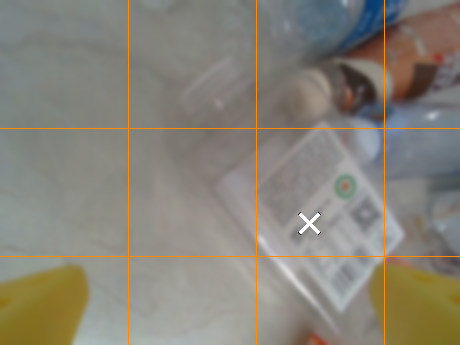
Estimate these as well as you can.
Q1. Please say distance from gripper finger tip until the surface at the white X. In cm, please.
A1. 6.8 cm.

